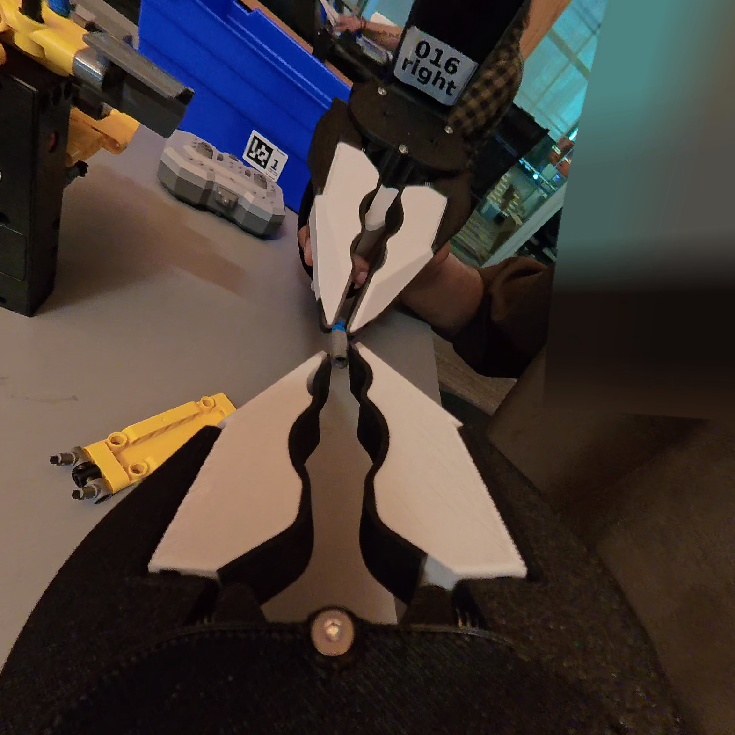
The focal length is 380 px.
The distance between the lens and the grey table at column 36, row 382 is 15.7 cm.
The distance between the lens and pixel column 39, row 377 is 15.9 cm.
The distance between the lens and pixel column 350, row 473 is 23.6 cm.
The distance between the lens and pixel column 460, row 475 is 8.3 cm.
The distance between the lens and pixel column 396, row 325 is 40.9 cm.
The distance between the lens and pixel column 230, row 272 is 29.3 cm.
